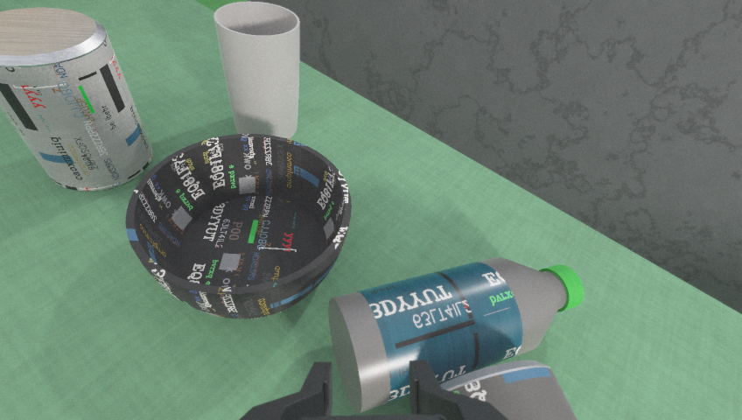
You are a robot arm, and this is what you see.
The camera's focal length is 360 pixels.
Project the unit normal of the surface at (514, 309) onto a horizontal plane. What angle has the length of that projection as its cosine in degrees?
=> about 64°
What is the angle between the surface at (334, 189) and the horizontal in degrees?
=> about 86°
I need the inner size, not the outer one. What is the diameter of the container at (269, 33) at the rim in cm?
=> about 6.3 cm
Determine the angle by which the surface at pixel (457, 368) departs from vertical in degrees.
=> about 19°
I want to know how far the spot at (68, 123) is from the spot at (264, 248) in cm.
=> about 14.9 cm
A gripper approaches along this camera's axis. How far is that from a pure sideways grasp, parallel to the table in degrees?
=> about 48°
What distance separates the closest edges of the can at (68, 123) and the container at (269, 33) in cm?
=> about 7.2 cm
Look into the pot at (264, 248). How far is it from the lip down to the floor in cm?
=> about 5.3 cm
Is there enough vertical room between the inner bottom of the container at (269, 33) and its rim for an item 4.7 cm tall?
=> yes
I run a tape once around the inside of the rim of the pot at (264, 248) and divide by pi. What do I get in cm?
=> about 12.5 cm
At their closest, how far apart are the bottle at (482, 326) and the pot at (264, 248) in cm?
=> about 1.4 cm
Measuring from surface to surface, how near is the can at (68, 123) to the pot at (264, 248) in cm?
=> about 5.4 cm
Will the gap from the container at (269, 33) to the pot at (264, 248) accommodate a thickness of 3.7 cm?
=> yes
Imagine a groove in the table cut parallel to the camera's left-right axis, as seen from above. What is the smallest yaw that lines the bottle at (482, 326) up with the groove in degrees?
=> about 20°
